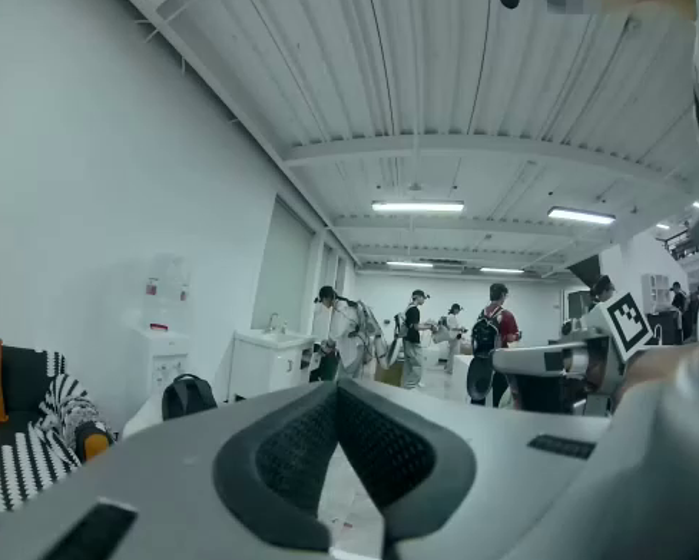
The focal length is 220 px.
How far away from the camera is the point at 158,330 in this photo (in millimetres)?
962

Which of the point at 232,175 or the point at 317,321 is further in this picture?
the point at 317,321

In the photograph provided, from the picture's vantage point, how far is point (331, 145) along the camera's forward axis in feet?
6.57

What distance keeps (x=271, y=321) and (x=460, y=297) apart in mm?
4270

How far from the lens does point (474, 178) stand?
2334mm

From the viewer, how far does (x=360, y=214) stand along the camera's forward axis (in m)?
3.75

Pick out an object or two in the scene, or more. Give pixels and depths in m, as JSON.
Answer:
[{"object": "backpack", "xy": [189, 397], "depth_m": 0.942}]

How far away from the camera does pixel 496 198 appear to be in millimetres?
2652

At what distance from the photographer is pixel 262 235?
223.1cm

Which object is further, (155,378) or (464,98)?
(464,98)

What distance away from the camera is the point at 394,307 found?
5.33m

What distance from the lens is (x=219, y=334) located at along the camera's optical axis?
1.72 m

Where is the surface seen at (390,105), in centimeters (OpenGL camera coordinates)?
(37.9, 149.7, -152.7)

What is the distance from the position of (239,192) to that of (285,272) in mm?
1446

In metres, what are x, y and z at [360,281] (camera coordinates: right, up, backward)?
(0.277, -0.038, -5.545)

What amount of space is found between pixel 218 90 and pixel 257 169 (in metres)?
0.90

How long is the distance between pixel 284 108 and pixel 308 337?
8.199ft

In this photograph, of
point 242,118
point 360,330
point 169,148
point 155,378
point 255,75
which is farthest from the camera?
point 360,330
